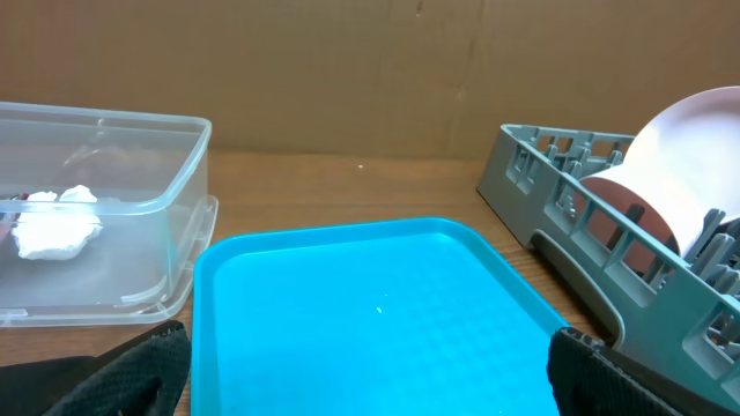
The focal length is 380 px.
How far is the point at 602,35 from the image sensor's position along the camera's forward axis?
0.617m

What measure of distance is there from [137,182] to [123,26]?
215 mm

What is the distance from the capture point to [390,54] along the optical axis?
0.559 m

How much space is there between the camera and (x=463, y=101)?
2.053 ft

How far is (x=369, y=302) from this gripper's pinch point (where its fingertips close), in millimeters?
249

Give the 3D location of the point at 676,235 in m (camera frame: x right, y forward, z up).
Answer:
(0.262, 0.318, -0.022)

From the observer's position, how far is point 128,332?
27.8 cm

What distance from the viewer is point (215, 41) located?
500 millimetres

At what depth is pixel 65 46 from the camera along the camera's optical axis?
1.534ft

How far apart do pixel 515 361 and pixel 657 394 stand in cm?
27.0

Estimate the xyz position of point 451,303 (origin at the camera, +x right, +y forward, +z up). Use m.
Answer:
(0.075, 0.353, -0.088)

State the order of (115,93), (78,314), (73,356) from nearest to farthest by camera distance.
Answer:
(73,356) → (78,314) → (115,93)

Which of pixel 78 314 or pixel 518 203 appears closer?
pixel 78 314

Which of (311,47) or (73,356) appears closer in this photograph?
(73,356)

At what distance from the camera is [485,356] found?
0.304 m

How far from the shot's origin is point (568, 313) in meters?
0.369

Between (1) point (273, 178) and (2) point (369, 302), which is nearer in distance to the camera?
(2) point (369, 302)

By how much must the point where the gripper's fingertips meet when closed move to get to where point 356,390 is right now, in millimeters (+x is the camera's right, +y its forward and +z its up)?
(-9, 168, -94)

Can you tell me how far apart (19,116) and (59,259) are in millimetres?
202

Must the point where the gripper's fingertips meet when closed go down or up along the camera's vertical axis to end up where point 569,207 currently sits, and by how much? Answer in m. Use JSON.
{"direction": "up", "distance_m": 0.036}

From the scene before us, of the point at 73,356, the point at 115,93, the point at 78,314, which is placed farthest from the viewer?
the point at 115,93

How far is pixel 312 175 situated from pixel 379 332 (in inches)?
11.69

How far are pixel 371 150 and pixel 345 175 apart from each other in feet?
0.313

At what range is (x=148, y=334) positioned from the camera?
3.22 inches

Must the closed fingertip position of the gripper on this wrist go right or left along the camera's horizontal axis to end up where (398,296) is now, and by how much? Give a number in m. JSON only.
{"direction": "right", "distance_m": 0.026}

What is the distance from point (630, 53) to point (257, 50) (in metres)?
0.625

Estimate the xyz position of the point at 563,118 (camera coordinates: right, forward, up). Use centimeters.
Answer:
(35.4, 68.8, 16.7)
